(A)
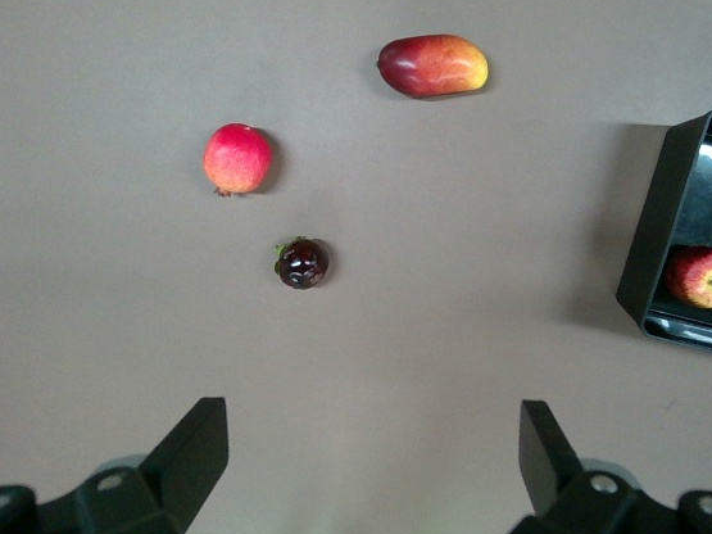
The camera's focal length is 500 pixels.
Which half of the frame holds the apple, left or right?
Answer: right
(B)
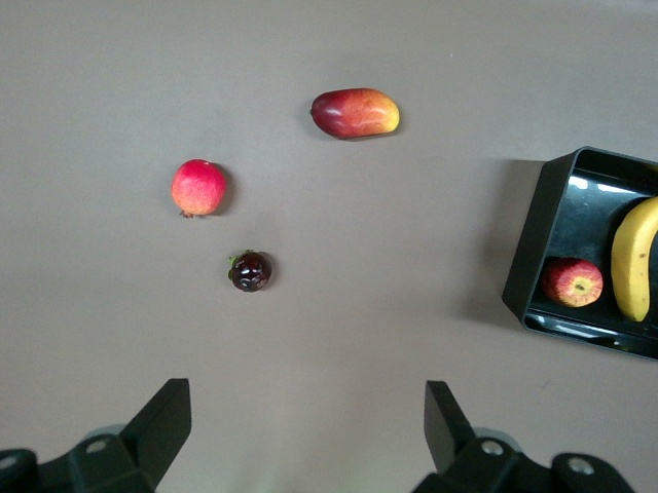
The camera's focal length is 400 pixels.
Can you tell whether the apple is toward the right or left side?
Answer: right
